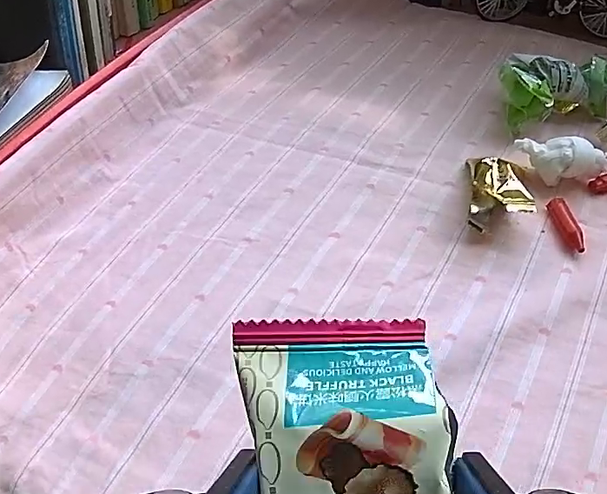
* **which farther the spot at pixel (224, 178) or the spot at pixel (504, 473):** spot at pixel (224, 178)
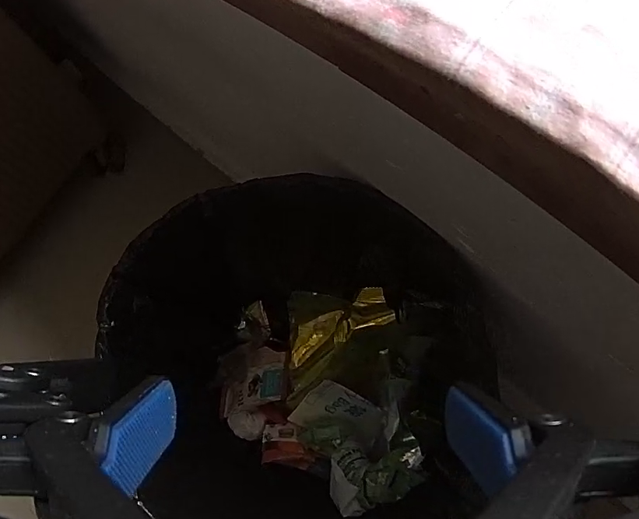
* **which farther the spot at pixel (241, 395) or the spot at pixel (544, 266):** spot at pixel (241, 395)
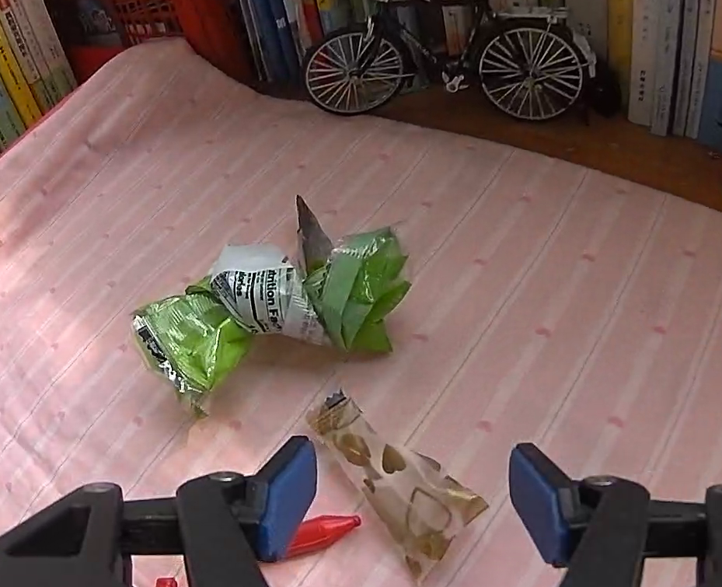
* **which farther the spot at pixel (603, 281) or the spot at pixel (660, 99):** spot at pixel (660, 99)
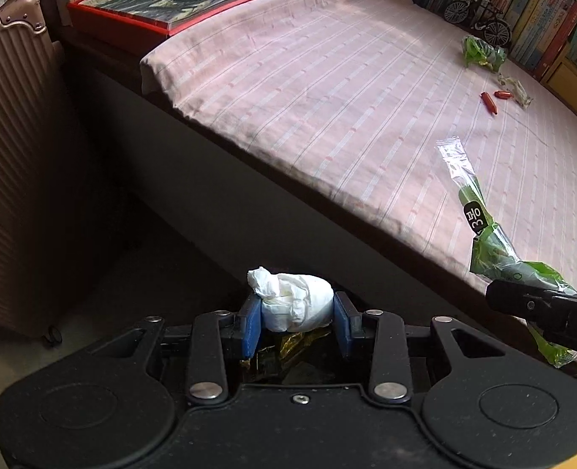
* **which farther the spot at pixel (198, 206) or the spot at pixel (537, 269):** spot at pixel (198, 206)
